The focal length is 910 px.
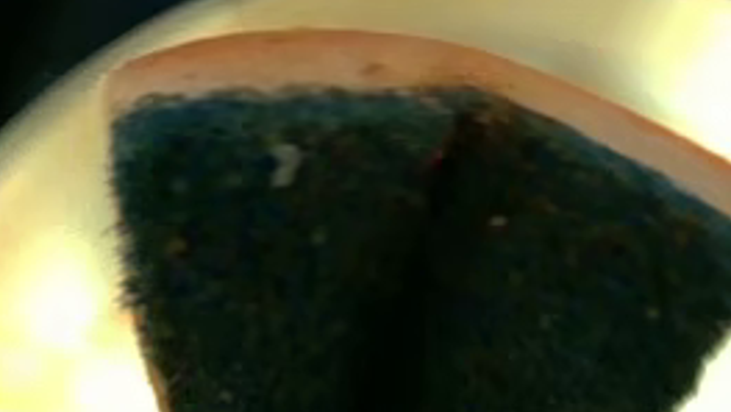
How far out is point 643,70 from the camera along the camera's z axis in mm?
143

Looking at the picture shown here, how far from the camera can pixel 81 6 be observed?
136 millimetres

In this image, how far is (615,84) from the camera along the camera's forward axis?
0.14 metres

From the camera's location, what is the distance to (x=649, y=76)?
5.65 inches

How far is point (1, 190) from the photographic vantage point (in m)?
0.13

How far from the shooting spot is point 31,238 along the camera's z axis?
131mm

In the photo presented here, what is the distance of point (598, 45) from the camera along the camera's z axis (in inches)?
5.57

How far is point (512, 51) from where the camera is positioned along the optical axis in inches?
5.54

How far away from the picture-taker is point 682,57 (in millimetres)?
143
